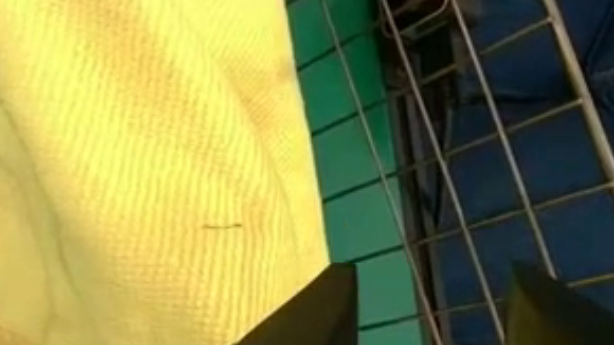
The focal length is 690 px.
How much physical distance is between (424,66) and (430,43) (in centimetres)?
1.3

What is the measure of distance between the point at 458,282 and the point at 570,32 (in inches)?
14.90

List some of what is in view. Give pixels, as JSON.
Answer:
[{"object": "gold wire basket", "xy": [515, 64]}, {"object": "yellow towel", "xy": [109, 106]}]

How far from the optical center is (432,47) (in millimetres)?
333

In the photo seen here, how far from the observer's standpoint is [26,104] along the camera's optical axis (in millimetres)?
129

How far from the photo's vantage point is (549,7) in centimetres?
22.4

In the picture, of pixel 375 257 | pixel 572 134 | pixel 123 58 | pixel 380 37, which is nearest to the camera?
pixel 123 58

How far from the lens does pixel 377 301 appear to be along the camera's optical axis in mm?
308

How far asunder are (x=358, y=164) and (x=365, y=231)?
0.107 feet

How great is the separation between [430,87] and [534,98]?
12.03 inches

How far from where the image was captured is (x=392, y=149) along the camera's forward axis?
0.340 metres

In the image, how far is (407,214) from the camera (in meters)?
0.333

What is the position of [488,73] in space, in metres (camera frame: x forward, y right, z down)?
(0.599, 0.161, -0.088)

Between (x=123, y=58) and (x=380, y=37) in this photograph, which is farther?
(x=380, y=37)

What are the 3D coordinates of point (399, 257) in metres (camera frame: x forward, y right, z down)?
(0.322, 0.044, 0.040)

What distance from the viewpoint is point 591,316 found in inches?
3.25

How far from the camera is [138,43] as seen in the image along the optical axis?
0.132m

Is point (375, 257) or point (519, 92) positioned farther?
point (519, 92)
